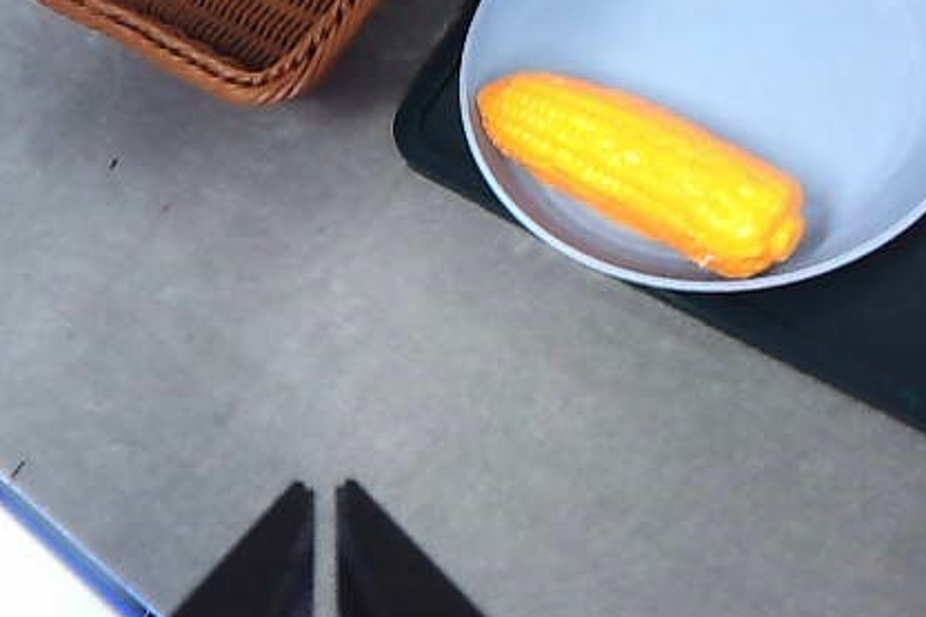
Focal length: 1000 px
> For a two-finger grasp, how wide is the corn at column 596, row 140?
Around 4.6 cm.
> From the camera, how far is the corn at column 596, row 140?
Around 38.8 cm.
